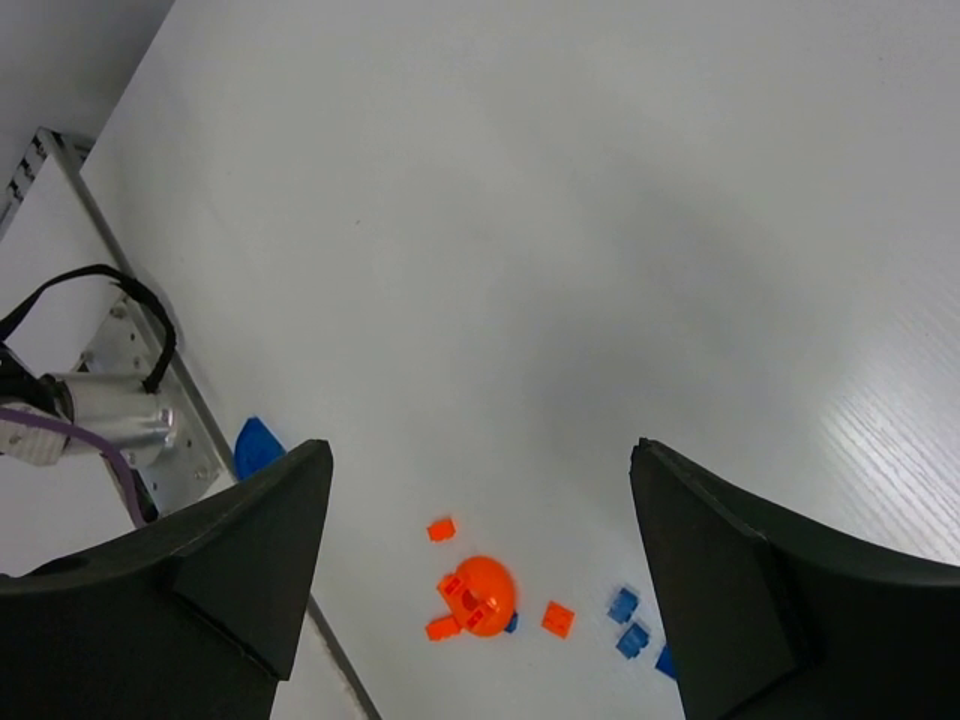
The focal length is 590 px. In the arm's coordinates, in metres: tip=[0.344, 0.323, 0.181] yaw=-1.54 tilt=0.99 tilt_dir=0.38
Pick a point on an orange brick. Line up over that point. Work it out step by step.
Orange brick: at (558, 618)
Going straight down, the gripper lands at: (649, 420)
Error right in the picture: about -0.055 m
Error up in the picture: about -0.116 m
Picture right, in the arm's axes = (cos(yaw), sin(yaw)) = (cos(-1.54), sin(-1.54)) = (0.031, -1.000)
Picture up, in the arm's axes = (-sin(yaw), cos(yaw)) = (1.000, 0.031)
Move = error right * picture right + error up * picture up = -0.055 * (0.031, -1.000) + (-0.116) * (1.000, 0.031) = (-0.118, 0.051) m
New position = tip + move = (0.344, 0.323) + (-0.118, 0.051) = (0.226, 0.374) m
Distance to move = sqrt((-0.118)^2 + 0.051^2) = 0.129 m
Lined up already (within 0.02 m)? 0.129 >= 0.02, so no
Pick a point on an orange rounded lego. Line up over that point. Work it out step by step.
Orange rounded lego: at (477, 593)
Going straight down, the gripper lands at: (649, 420)
Error right in the picture: about -0.101 m
Error up in the picture: about -0.104 m
Picture right, in the arm's axes = (cos(yaw), sin(yaw)) = (cos(-1.54), sin(-1.54)) = (0.031, -1.000)
Picture up, in the arm's axes = (-sin(yaw), cos(yaw)) = (1.000, 0.031)
Move = error right * picture right + error up * picture up = -0.101 * (0.031, -1.000) + (-0.104) * (1.000, 0.031) = (-0.107, 0.098) m
New position = tip + move = (0.344, 0.323) + (-0.107, 0.098) = (0.237, 0.421) m
Distance to move = sqrt((-0.107)^2 + 0.098^2) = 0.145 m
Lined up already (within 0.02 m)? 0.145 >= 0.02, so no
